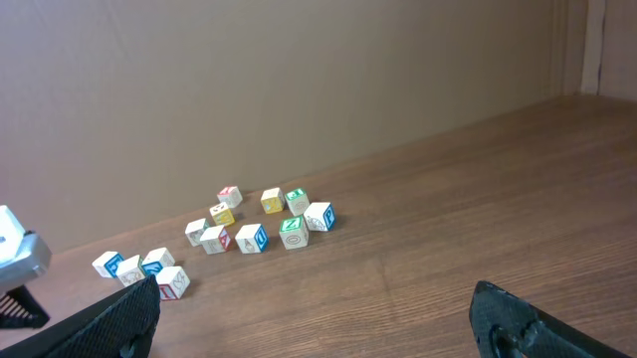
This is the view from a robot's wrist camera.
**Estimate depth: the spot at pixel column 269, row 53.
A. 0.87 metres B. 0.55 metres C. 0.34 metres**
B. 0.55 metres

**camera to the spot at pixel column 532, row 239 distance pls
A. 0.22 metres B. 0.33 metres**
B. 0.33 metres

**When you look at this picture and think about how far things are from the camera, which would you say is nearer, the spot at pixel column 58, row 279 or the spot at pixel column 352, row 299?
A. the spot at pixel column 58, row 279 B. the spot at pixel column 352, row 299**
B. the spot at pixel column 352, row 299

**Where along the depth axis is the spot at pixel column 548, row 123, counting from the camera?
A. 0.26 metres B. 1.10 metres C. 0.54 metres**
C. 0.54 metres

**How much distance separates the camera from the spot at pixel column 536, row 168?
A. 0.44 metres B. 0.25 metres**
A. 0.44 metres

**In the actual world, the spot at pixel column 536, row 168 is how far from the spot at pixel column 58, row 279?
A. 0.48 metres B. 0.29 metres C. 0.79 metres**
C. 0.79 metres

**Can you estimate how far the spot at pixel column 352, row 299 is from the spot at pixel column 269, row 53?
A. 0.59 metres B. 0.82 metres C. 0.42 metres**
C. 0.42 metres

